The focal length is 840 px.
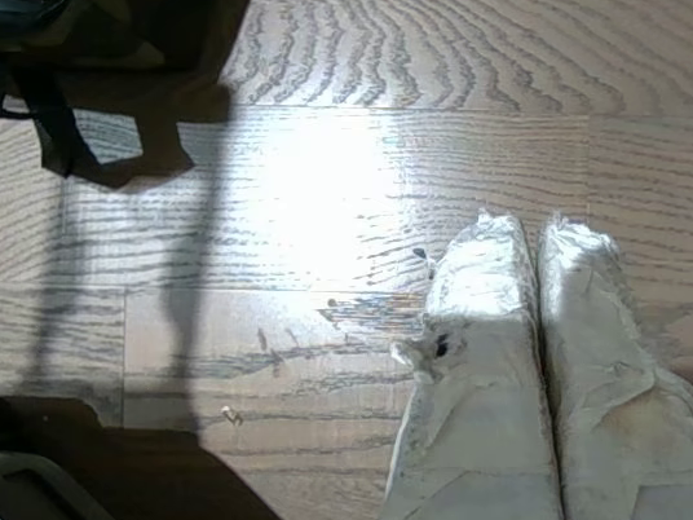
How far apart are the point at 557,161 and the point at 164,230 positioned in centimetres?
28.6

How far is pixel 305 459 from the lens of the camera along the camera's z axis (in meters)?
0.602

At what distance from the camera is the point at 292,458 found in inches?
23.76

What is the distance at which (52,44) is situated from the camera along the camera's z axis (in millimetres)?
503

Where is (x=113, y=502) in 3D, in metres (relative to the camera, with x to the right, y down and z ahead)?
(-0.166, 0.176, 0.621)

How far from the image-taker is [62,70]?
582 millimetres

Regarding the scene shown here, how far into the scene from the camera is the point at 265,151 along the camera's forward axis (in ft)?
2.017

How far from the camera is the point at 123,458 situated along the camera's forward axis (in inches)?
24.48

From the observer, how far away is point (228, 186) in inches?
24.32

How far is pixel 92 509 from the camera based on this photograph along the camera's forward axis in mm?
430

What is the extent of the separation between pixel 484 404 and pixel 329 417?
523mm

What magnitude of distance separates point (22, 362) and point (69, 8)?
0.279 m

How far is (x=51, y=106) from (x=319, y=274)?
0.216m

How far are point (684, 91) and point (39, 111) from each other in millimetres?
449

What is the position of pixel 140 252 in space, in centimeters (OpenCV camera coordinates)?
(-14.6, -0.4, 62.5)

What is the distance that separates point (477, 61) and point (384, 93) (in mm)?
70

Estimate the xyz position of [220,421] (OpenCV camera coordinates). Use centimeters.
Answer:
(-8.9, 11.7, 61.2)

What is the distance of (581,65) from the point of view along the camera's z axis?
583 mm
